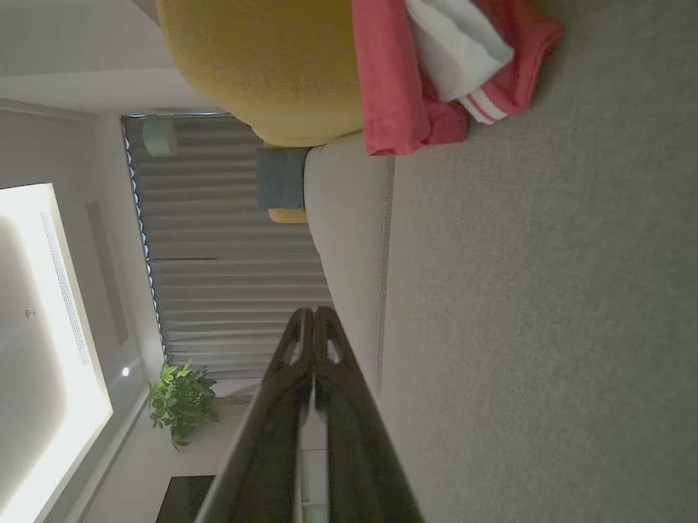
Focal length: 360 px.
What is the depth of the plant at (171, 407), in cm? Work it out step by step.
Physical size: about 66.4 cm
Edges: (153, 423), (207, 378)
Apparent size = sqrt((207 - 153)^2 + (423 - 378)^2) = 70 px
Distance from the camera = focal length * physical size / apparent size = 360 * 66.4 / 70 = 341.5 cm
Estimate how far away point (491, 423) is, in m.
0.203
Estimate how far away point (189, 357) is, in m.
4.331
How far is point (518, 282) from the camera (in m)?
0.176
